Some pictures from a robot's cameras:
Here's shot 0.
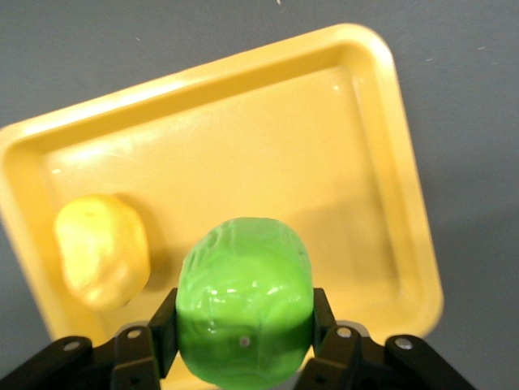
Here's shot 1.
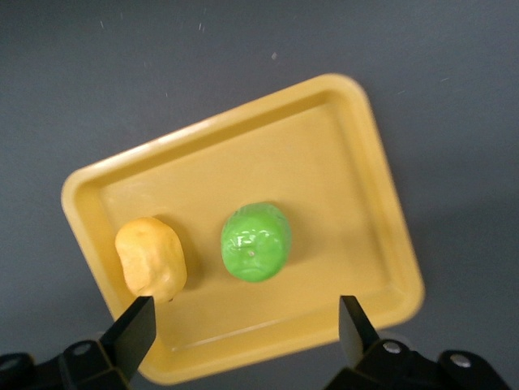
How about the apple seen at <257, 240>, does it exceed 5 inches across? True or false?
false
